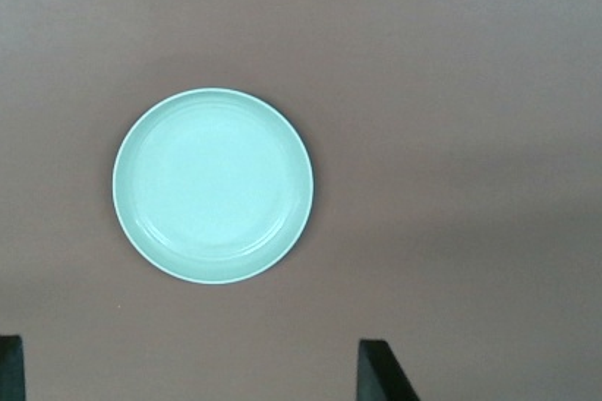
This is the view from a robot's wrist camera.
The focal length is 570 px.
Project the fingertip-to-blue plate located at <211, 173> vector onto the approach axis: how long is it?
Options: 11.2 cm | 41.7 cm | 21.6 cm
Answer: 41.7 cm
